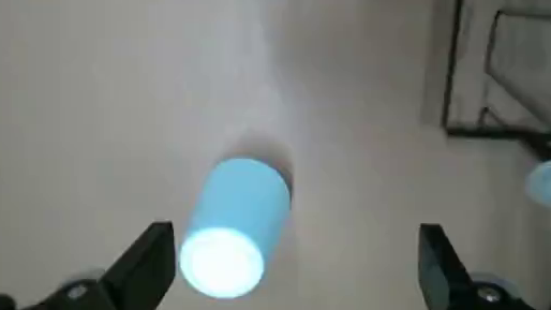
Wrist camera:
1. Before I go further, how long is the light blue cup near (234, 226)?
(A) 59 mm
(B) 105 mm
(B)
2. Width across the light blue cup near (234, 226), please.
(A) 30 mm
(B) 63 mm
(C) 130 mm
(D) 15 mm
(B)
3. how far away is the cup holder near (534, 26) from the camera in this shot
(A) 66 mm
(B) 300 mm
(C) 140 mm
(D) 31 mm
(B)
4. Distance of the light blue cup near (234, 226) from the lens?
(A) 273 mm
(B) 544 mm
(A)
